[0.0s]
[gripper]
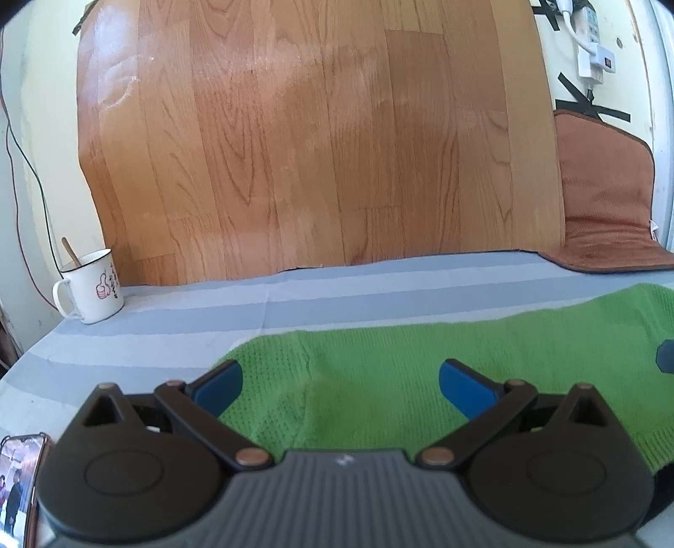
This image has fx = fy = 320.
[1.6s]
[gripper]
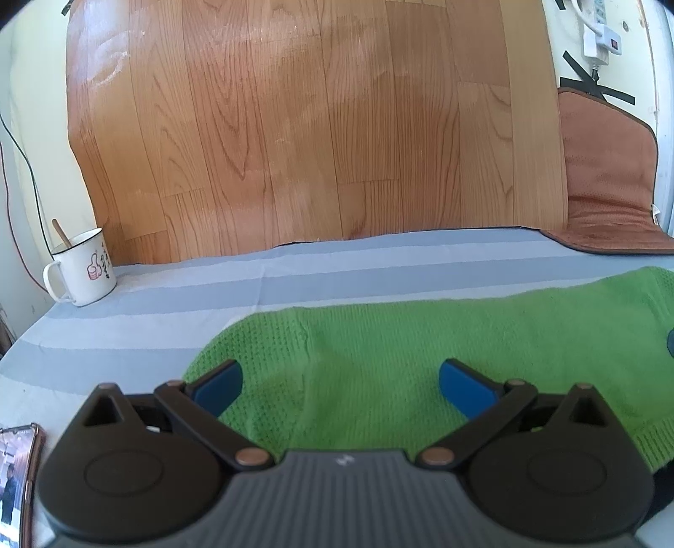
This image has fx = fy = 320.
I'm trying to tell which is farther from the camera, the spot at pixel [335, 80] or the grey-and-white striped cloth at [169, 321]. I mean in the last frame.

The spot at pixel [335, 80]

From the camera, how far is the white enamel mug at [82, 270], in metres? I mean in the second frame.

0.309 m

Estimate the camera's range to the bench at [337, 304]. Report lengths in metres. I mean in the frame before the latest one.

0.344 m

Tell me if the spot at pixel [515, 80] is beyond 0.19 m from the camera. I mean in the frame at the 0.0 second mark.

Yes

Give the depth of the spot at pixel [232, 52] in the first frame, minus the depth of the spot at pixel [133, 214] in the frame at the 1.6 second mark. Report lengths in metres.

-0.087 m

